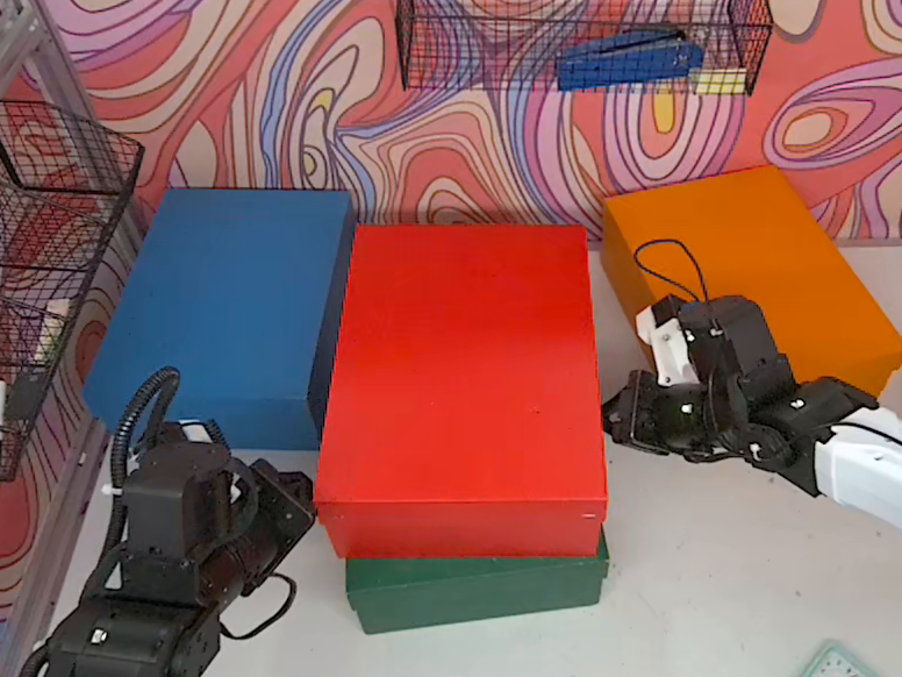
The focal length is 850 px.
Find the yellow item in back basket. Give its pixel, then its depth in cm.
(709, 80), 85.6 cm
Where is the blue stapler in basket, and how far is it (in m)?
(668, 50), 0.872 m
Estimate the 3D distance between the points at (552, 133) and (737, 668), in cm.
68.4
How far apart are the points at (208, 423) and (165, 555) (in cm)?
13.0
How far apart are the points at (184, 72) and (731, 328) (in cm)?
76.8
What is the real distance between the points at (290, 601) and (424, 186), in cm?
66.9
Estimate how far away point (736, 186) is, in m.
1.160
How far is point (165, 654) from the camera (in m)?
0.495
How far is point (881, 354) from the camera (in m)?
0.984
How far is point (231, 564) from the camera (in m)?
0.599
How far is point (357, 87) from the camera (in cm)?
107.4
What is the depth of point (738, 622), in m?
0.886
